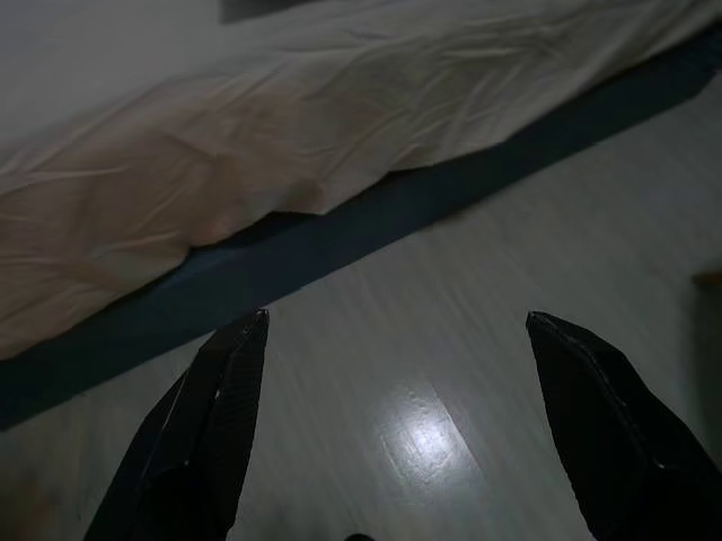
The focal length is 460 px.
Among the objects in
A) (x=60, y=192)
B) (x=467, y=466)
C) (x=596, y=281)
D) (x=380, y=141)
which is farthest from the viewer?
(x=596, y=281)

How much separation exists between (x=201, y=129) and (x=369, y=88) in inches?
7.25

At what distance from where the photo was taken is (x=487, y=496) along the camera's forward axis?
670 mm

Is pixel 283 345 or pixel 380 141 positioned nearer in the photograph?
pixel 380 141

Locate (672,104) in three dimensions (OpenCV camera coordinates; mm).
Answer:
(671, -342, 985)

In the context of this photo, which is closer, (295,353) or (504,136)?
(504,136)

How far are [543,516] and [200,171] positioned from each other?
653 millimetres

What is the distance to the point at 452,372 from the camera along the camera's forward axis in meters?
0.76

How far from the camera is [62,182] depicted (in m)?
0.44

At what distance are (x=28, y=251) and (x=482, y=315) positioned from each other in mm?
658

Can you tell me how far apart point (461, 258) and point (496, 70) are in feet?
1.21

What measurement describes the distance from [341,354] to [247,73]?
1.606ft

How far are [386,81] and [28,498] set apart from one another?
85.6 centimetres

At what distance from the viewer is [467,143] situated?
25.26 inches

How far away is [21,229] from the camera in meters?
0.44

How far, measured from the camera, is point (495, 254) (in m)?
0.86

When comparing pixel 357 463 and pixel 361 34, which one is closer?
pixel 361 34

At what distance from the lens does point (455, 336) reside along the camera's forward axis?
79.1cm

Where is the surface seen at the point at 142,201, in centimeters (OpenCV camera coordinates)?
(-23.0, -6.5, 48.3)

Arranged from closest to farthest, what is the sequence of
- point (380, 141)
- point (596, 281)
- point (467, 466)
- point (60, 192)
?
point (60, 192), point (380, 141), point (467, 466), point (596, 281)

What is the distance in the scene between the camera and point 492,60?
56.1 centimetres

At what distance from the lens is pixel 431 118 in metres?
0.58

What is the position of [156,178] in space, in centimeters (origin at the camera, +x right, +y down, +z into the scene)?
(-20.9, -8.6, 46.7)
